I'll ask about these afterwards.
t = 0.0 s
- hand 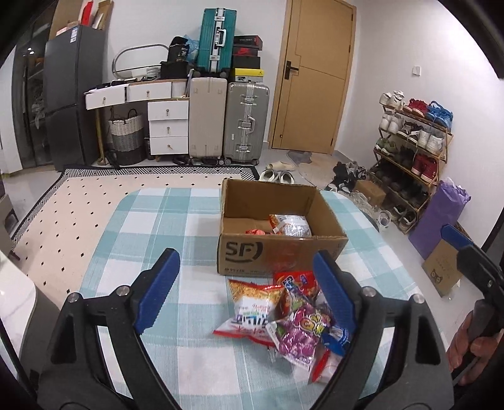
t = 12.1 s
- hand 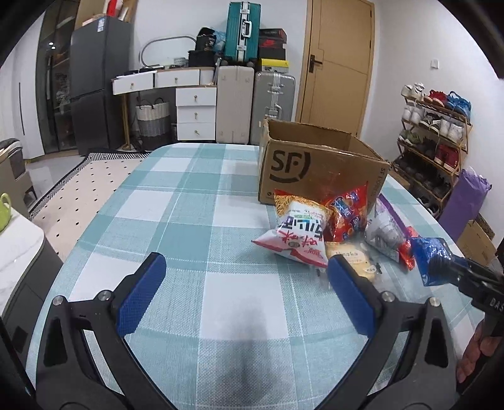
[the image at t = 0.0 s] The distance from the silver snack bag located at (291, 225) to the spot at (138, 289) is 12.7 in.
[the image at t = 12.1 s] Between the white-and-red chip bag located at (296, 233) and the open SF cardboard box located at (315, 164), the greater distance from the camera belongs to the open SF cardboard box.
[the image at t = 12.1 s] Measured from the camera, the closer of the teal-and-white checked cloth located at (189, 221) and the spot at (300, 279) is the spot at (300, 279).
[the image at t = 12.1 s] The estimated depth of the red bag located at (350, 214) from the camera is 9.0 in.
